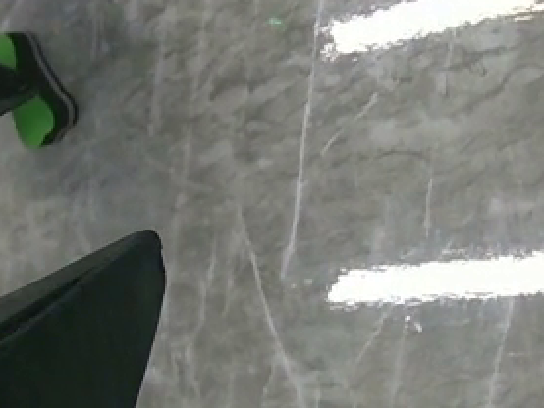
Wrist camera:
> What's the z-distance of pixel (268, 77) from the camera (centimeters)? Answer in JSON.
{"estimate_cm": 41.7}
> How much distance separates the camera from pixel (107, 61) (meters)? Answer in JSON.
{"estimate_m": 0.485}
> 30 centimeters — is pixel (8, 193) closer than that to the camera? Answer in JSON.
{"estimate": false}
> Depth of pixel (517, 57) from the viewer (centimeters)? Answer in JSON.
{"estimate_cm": 33.4}
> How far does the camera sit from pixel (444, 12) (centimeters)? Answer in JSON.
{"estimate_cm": 35.1}
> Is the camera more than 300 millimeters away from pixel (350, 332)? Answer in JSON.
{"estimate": true}
